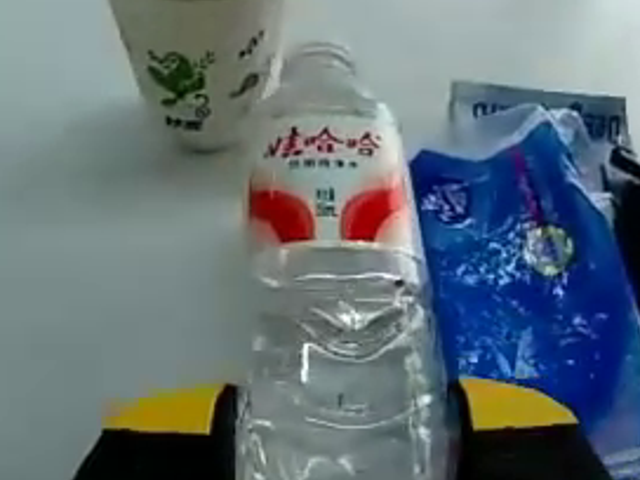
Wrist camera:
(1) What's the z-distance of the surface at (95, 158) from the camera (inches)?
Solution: 7.8 inches.
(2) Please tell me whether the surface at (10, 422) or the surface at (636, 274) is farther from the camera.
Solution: The surface at (636, 274).
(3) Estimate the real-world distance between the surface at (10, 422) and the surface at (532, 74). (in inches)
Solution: 12.4 inches.
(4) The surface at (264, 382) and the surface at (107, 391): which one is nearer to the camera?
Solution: The surface at (264, 382).
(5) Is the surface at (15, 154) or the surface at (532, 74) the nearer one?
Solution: The surface at (15, 154).
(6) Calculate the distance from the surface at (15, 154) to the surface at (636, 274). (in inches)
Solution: 10.8 inches.
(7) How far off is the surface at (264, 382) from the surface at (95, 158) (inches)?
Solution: 5.3 inches.
